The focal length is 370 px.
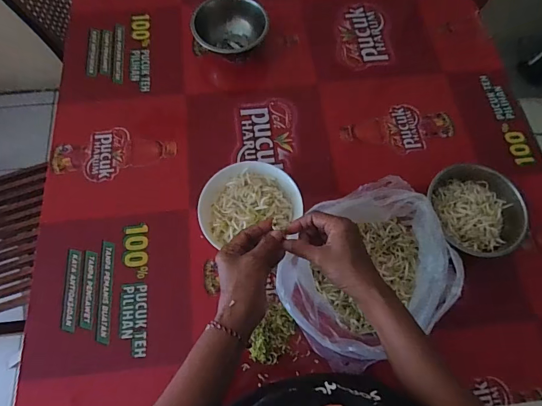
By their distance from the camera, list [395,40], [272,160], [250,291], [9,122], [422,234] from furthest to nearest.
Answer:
[9,122] > [395,40] > [272,160] > [422,234] > [250,291]

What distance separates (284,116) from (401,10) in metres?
0.350

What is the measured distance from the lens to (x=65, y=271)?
0.526 meters

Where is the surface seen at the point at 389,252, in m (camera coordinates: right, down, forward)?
(0.173, 0.072, 0.534)

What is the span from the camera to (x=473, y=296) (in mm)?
535

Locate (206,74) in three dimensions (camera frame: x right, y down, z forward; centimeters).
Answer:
(-12.0, -24.0, 68.6)

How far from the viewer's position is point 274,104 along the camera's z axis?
643 millimetres

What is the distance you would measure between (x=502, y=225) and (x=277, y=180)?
33.5 cm

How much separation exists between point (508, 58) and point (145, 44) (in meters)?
1.778

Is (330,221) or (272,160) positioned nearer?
(330,221)

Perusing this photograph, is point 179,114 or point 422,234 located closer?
point 422,234

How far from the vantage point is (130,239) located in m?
0.543

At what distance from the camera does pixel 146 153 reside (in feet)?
1.976

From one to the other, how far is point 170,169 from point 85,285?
0.694 feet

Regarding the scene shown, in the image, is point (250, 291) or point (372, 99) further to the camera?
point (372, 99)

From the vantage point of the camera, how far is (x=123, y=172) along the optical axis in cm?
59.0

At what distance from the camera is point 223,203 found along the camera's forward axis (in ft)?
1.725

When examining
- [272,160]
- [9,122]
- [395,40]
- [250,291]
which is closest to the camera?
[250,291]

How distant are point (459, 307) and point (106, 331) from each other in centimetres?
50.1

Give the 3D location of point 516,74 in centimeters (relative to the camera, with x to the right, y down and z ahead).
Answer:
(117.3, -61.7, 175.3)

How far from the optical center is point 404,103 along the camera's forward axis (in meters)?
0.654

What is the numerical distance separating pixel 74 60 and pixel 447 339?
78.1 centimetres

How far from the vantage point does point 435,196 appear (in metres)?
0.543
